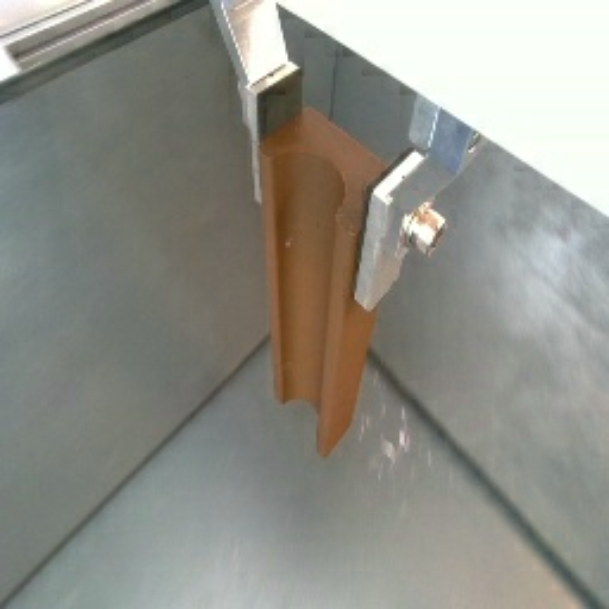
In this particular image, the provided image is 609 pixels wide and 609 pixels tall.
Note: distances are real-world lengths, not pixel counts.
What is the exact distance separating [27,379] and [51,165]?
0.109 m

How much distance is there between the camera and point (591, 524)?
270 millimetres

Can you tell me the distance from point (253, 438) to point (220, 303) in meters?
0.091

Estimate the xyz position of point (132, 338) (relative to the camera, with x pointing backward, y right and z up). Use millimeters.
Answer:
(-284, -127, -18)

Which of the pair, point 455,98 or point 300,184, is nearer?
point 455,98

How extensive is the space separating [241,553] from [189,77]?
27.9 cm

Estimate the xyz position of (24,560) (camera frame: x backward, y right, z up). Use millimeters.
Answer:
(-258, -190, -133)

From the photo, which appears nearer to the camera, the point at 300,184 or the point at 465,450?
the point at 300,184

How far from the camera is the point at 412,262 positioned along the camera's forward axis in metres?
0.330

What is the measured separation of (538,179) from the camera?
0.943ft

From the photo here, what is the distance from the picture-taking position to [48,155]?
0.807 feet

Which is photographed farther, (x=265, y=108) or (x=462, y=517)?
(x=462, y=517)

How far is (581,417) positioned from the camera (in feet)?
0.895

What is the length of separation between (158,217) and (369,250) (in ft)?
0.725

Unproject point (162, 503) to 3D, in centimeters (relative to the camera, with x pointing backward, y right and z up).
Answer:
(-29.2, -10.6, -11.6)

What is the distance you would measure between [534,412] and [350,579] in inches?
6.71

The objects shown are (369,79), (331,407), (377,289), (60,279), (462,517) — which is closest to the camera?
(377,289)

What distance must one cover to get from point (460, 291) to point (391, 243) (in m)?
0.229

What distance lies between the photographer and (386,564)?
0.282m

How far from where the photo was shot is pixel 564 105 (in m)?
0.062

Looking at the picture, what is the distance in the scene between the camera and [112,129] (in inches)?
10.45

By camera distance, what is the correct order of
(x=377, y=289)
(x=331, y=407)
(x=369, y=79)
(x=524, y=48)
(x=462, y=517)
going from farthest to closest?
(x=369, y=79)
(x=462, y=517)
(x=331, y=407)
(x=377, y=289)
(x=524, y=48)

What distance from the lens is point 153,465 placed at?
30.4 cm
